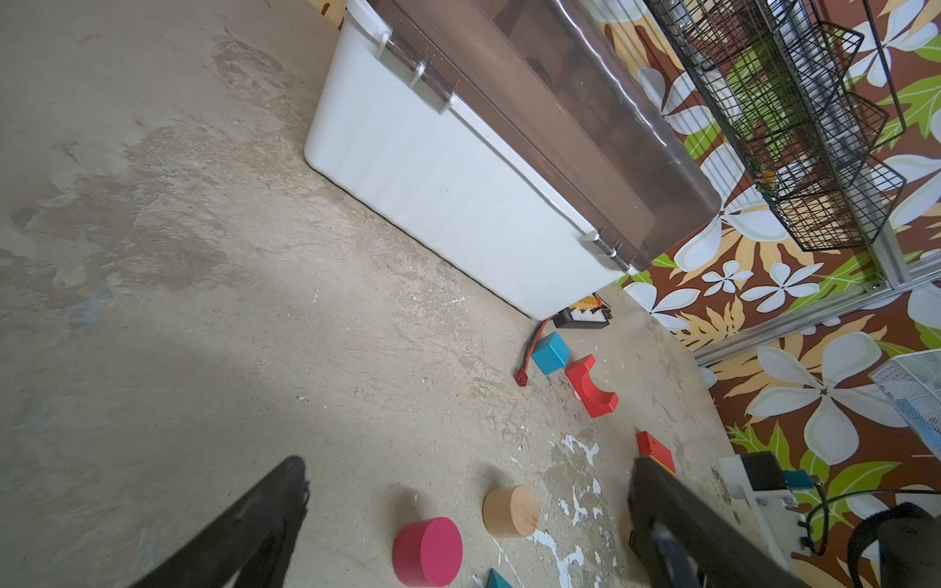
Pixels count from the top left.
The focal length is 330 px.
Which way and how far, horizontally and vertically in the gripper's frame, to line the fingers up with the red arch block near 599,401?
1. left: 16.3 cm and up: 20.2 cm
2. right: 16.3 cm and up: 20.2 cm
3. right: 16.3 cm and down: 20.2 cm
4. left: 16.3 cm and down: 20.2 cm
3
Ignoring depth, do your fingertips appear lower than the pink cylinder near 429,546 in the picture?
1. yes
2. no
2
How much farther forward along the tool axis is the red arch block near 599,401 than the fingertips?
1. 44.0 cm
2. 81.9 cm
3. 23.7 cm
3
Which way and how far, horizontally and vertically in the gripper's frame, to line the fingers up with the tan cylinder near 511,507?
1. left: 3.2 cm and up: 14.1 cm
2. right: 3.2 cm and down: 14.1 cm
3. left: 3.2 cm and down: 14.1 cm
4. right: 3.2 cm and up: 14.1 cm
2
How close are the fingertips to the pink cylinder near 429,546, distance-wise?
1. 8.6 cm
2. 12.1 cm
2
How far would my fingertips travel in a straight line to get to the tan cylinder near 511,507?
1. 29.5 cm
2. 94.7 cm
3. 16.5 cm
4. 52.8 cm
3
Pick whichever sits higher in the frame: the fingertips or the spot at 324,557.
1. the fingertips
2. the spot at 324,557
1
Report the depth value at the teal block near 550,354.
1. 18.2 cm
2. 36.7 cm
2
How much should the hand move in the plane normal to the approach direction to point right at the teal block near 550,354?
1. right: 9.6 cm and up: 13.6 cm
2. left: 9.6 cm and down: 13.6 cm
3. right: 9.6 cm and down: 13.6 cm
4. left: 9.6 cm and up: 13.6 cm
3
